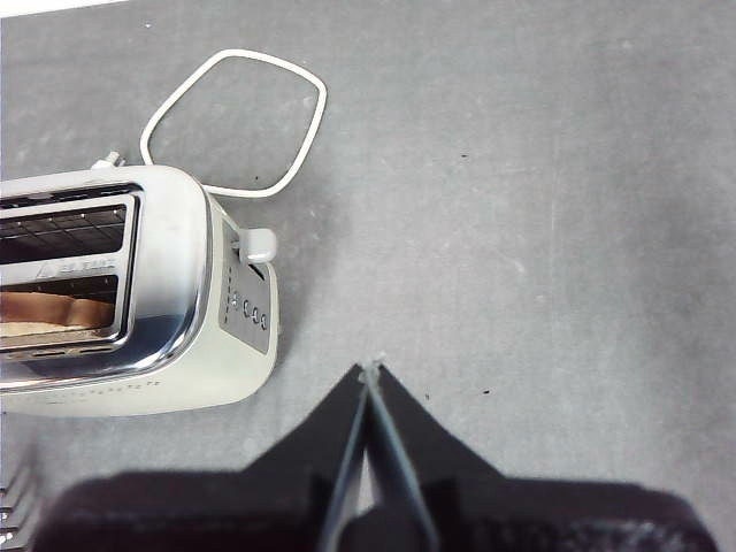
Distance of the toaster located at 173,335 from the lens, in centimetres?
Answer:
around 32.6 centimetres
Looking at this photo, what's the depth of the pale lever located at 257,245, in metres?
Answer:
around 0.387 metres
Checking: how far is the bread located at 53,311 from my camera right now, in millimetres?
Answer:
around 308 millimetres
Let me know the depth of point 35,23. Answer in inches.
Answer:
around 27.2 inches
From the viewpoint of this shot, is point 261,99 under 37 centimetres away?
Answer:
no
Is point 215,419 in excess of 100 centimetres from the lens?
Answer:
no
